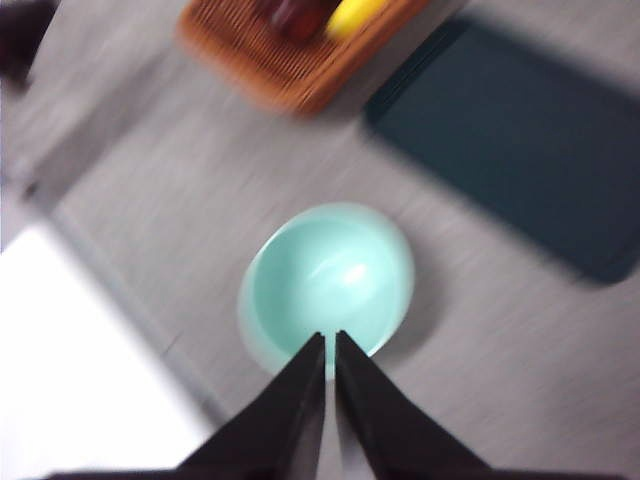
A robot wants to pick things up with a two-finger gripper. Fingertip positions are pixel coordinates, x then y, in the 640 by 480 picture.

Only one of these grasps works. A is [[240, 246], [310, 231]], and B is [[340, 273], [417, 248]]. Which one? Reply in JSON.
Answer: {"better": "B", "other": "finger_hits_object"}

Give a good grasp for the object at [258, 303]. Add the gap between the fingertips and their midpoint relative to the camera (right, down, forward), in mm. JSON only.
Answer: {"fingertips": [[346, 273], [397, 234]], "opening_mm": 50, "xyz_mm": [35, 12, 353]}

